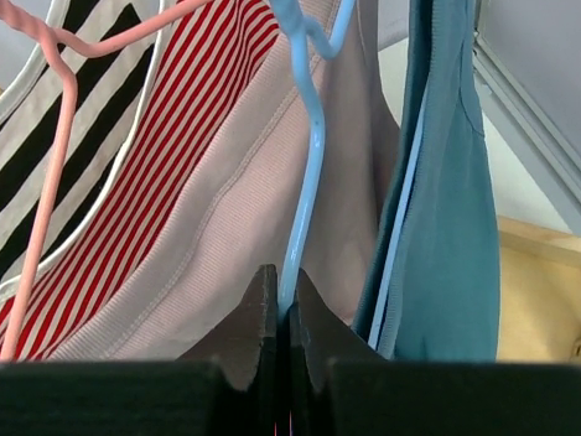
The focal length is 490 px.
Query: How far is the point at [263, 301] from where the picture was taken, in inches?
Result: The depth is 4.4in.
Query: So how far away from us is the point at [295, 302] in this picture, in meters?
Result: Around 0.113m.
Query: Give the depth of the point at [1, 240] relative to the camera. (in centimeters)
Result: Its depth is about 32.0cm.
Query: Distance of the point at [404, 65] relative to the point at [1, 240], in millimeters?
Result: Straight line: 549mm.
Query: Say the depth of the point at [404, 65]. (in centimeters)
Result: Its depth is about 67.4cm.
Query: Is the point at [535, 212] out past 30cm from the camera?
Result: yep
